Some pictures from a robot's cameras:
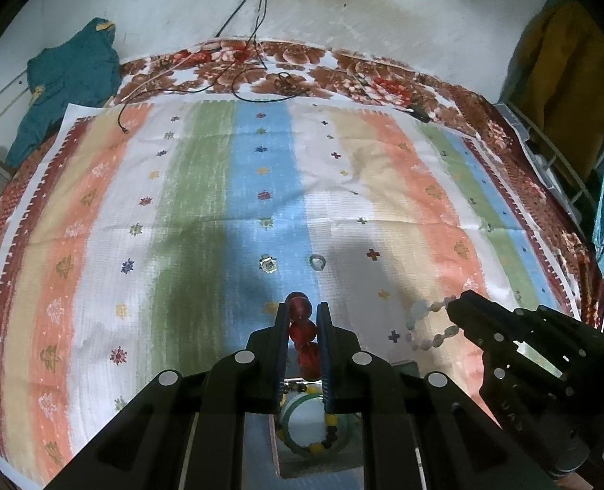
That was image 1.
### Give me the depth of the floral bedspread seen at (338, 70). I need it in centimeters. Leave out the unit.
67.0

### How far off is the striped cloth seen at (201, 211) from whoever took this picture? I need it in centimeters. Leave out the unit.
33.0

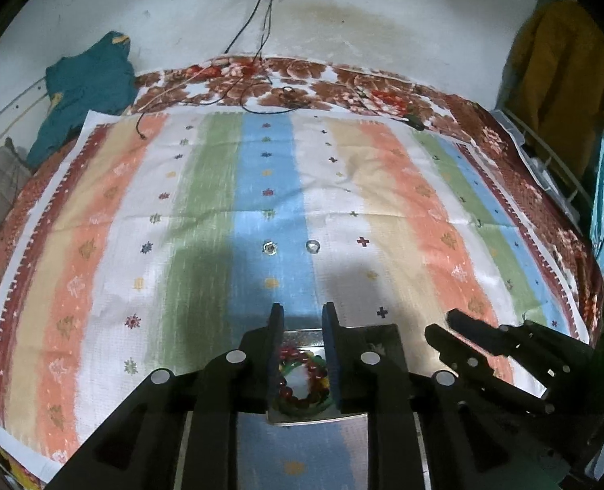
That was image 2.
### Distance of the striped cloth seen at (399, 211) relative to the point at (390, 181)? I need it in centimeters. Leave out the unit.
8.7

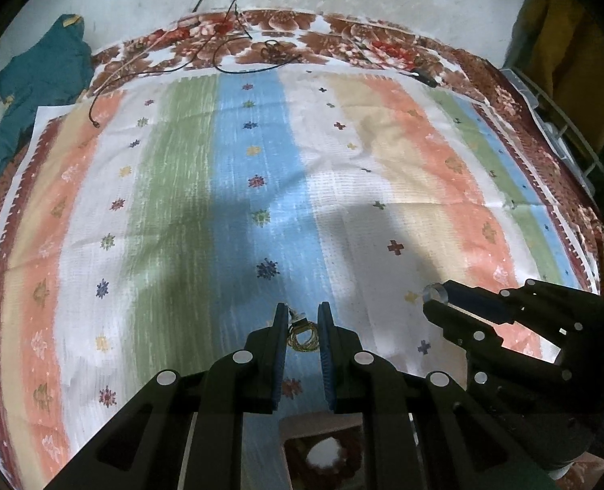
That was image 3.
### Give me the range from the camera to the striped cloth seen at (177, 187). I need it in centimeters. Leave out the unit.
27.4

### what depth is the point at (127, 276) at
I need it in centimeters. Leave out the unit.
21.2

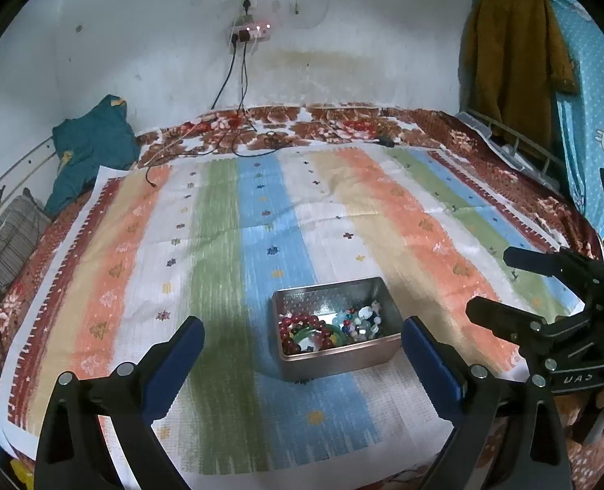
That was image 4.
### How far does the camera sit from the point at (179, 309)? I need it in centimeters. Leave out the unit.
32.9

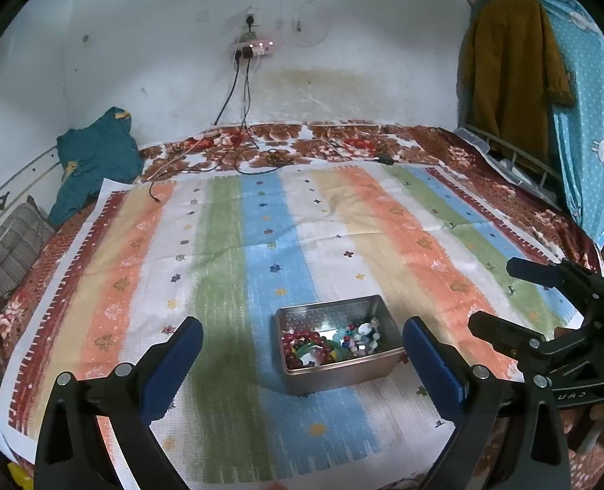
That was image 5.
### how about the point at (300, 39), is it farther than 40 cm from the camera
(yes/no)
yes

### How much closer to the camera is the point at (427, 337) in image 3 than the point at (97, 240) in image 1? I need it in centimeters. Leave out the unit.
4.4

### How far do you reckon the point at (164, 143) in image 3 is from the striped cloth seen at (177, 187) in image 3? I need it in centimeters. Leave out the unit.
9.9

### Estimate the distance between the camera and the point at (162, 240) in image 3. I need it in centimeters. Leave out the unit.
23.9

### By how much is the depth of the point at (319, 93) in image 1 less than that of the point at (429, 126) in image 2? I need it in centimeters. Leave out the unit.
14.1

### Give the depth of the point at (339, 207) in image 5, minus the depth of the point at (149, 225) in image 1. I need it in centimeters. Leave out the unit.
31.3

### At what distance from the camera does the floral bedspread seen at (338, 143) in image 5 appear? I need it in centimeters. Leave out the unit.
96.7

